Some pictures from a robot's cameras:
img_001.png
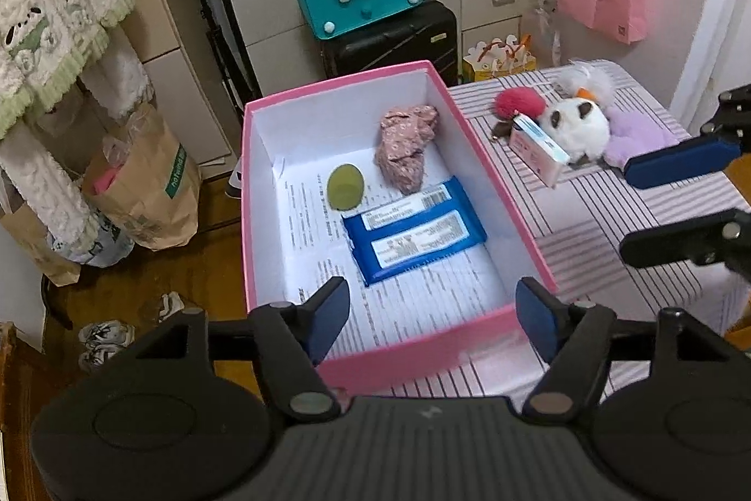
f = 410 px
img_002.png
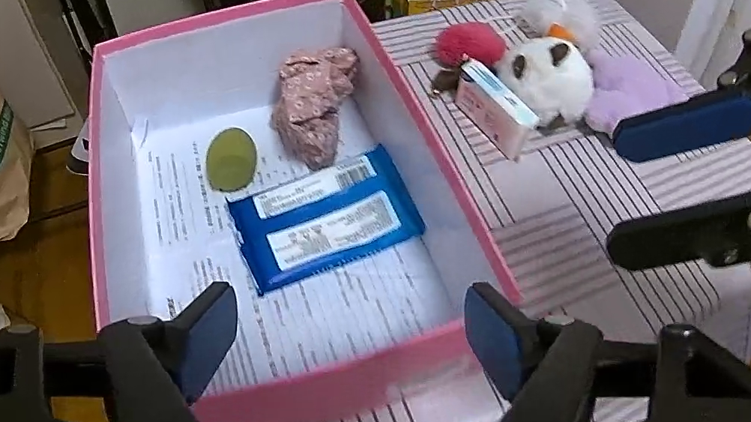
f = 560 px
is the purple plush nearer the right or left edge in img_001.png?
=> Right.
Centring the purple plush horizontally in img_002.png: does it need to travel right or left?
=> Left.
